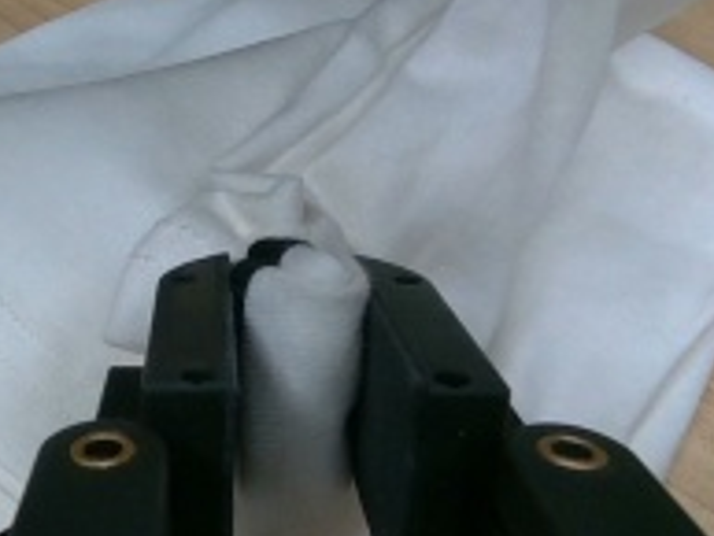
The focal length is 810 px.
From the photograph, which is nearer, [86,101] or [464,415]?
[464,415]

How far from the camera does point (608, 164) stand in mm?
178

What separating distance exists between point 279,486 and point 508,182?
7.0cm

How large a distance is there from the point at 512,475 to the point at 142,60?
5.92 inches

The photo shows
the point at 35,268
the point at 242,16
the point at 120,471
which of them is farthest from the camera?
the point at 242,16

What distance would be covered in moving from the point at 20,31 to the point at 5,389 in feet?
0.43

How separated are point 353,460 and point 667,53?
5.48 inches

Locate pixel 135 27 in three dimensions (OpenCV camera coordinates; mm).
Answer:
(-55, -60, 195)

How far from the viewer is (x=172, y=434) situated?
7.2 centimetres

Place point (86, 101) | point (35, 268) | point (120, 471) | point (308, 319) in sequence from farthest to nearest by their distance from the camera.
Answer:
point (86, 101)
point (35, 268)
point (308, 319)
point (120, 471)

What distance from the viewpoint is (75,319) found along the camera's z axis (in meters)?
0.13

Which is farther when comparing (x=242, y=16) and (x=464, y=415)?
(x=242, y=16)

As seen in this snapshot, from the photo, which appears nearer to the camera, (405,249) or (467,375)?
(467,375)

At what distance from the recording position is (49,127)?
156 mm

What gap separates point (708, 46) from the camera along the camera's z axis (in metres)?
0.22

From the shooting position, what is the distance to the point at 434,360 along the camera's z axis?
0.266 ft

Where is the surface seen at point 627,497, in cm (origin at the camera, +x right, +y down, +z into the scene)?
(2.1, 1.9, 6.9)

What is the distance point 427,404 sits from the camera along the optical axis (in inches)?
2.98

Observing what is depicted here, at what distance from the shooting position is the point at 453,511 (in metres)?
0.08

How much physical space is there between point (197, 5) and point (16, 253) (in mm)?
93

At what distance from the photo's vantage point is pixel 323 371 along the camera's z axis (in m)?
0.09

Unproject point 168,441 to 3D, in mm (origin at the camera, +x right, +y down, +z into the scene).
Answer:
(-17, 16, 72)

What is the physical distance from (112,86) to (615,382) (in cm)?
11.4
